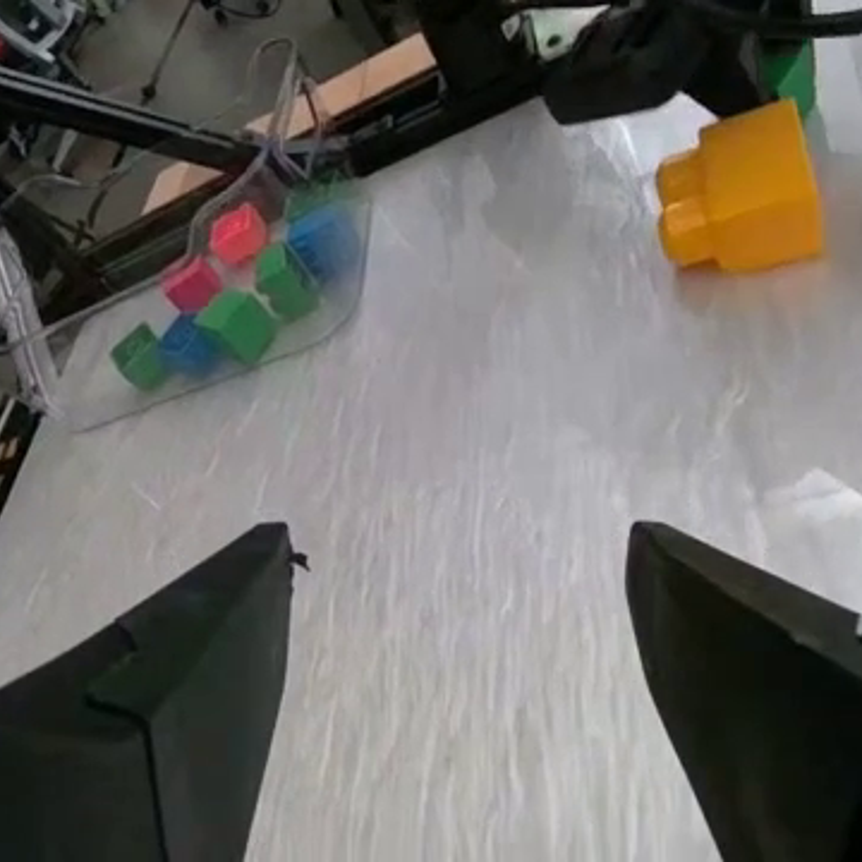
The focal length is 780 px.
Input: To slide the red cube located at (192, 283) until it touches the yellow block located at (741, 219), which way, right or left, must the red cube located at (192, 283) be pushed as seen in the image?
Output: Right.
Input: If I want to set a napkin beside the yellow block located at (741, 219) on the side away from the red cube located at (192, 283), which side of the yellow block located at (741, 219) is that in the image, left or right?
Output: Right.
